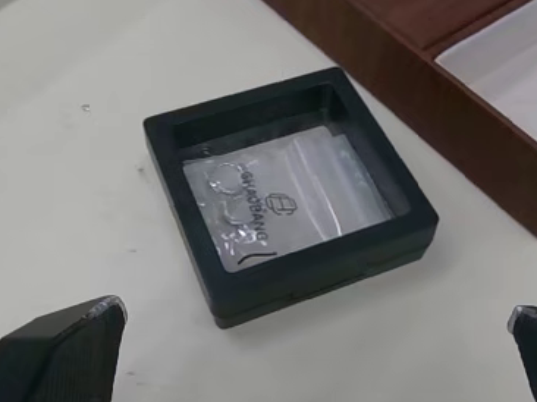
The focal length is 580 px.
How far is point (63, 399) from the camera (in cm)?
7.4
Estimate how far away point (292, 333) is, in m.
0.156
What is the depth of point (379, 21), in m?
0.187
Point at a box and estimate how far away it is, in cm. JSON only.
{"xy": [258, 264], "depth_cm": 15.2}
